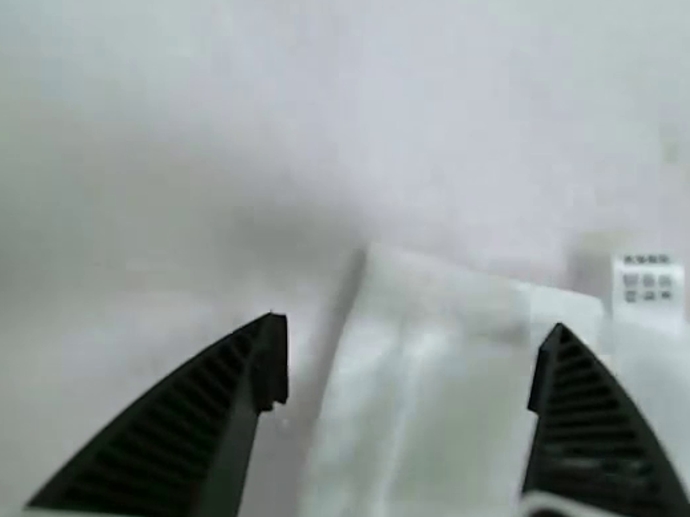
What is the depth value of pixel <15, 114>?
[A] 8 cm [B] 25 cm [C] 17 cm [D] 12 cm
[D] 12 cm
How far away does pixel <217, 270> sit from the point where this was shot?
[A] 9 cm [B] 13 cm
[B] 13 cm
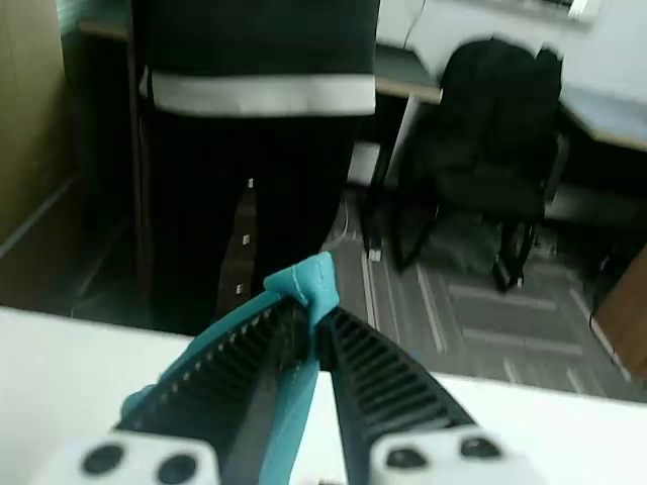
What is the depth value of the black chair at <496, 172>?
[A] 394 cm [B] 183 cm
[B] 183 cm
How far away does pixel <459, 462> sit from the point where this was shot?
[A] 13 cm [B] 7 cm [C] 24 cm
[B] 7 cm
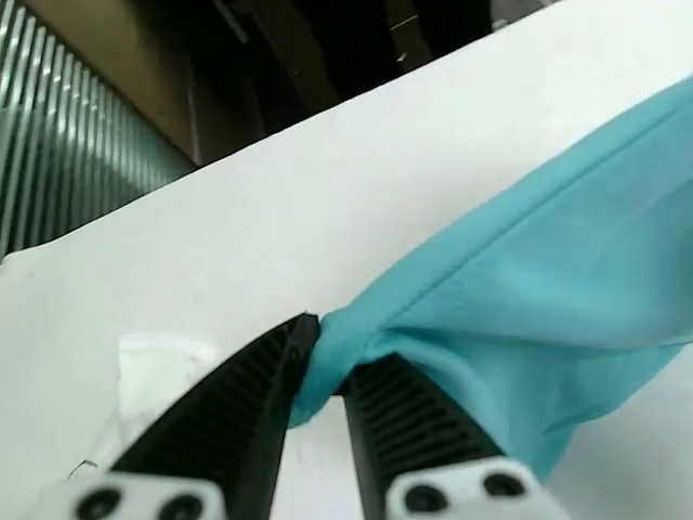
What is the depth value of pixel <430, 493>?
[A] 12 cm [B] 8 cm
[B] 8 cm
How far away does pixel <342, 233> sit from the point where this was shot?
[A] 21 cm [B] 47 cm [C] 225 cm [D] 102 cm
[B] 47 cm
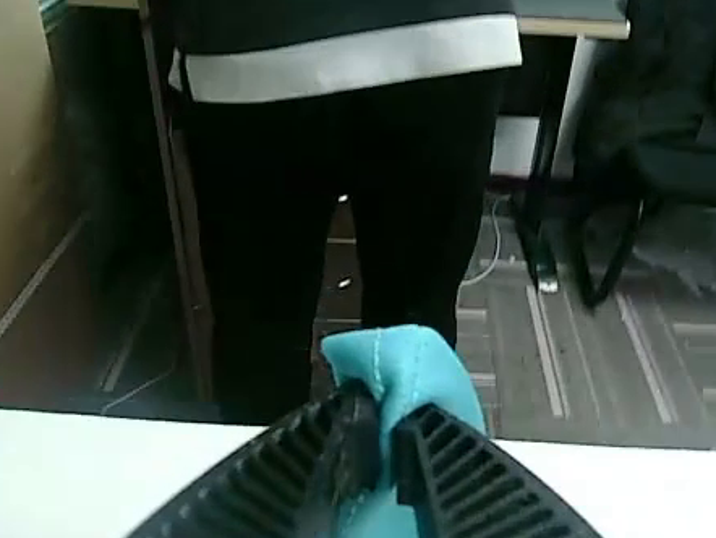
What is the depth value of pixel <313, 34>?
[A] 77 cm [B] 122 cm
[A] 77 cm
How far away does pixel <292, 55> sit from the point where this was shot?
[A] 27 cm [B] 46 cm [C] 78 cm
[C] 78 cm
